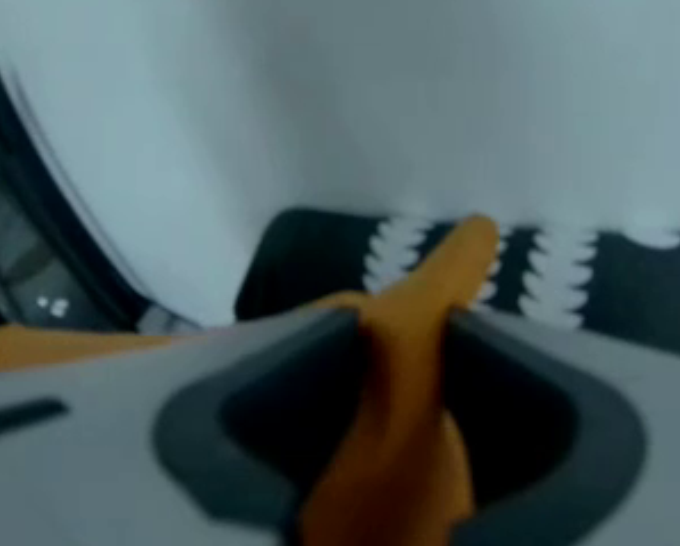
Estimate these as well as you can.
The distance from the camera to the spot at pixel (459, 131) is 0.224 metres.
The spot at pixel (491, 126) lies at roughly 0.210 metres from the camera.
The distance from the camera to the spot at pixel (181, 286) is 0.768 metres.
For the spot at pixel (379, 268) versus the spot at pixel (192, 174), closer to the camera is the spot at pixel (379, 268).
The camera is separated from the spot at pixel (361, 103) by 0.244 metres.
